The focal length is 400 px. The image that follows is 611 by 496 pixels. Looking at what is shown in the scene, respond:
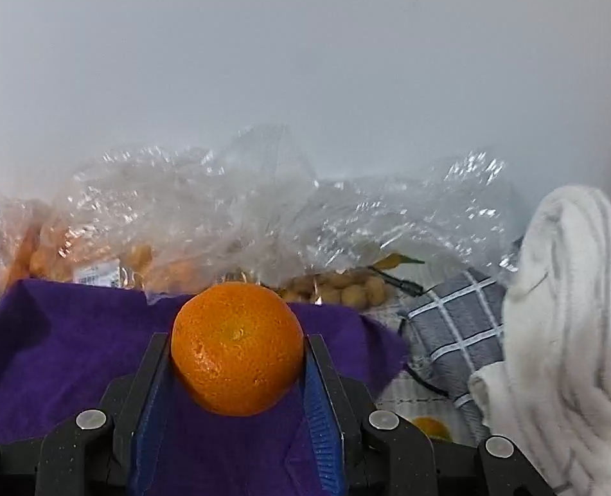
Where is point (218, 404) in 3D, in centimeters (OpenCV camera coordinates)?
(-2.3, 4.4, 10.2)

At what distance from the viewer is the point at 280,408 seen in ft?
0.91

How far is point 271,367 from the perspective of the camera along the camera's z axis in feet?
0.34

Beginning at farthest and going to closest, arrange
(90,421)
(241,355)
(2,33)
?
(2,33) → (241,355) → (90,421)

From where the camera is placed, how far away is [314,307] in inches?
12.58

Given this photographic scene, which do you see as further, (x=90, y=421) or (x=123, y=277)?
(x=123, y=277)

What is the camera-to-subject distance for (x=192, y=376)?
101mm

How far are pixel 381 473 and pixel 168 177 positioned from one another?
0.33 meters

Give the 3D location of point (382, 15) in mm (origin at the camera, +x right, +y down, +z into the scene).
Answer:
(75, -200, 301)

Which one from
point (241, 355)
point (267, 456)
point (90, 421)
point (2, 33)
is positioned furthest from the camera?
point (2, 33)

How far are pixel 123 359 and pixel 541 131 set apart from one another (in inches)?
18.66

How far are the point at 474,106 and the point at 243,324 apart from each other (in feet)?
1.14

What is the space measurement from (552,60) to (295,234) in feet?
1.06

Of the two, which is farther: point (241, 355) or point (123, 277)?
point (123, 277)

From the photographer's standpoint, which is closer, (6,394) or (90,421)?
(90,421)

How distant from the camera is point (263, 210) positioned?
0.34 m

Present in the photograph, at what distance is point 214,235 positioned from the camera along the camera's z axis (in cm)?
34.2

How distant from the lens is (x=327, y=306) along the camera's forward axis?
0.32 m

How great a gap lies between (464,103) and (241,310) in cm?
33.9

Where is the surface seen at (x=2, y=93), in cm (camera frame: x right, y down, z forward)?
(-32.3, -17.3, 31.6)

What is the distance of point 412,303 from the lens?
332mm

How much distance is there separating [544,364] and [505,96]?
25.5 cm

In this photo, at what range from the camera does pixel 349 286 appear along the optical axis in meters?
0.36
